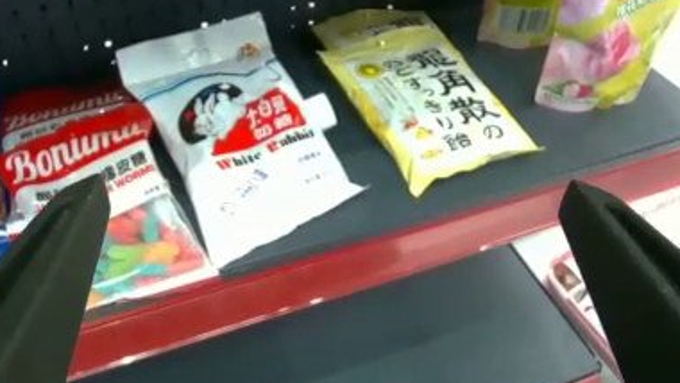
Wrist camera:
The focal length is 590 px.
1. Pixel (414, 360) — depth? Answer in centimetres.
It's about 82.4 centimetres away.
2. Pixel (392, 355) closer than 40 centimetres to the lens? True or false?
false
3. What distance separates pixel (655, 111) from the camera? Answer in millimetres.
I'd estimate 612 millimetres.
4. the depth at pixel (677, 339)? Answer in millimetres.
94 millimetres from the camera.
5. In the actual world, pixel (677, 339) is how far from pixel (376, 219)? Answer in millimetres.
Estimated: 385 millimetres.
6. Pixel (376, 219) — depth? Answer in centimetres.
It's about 47.8 centimetres away.
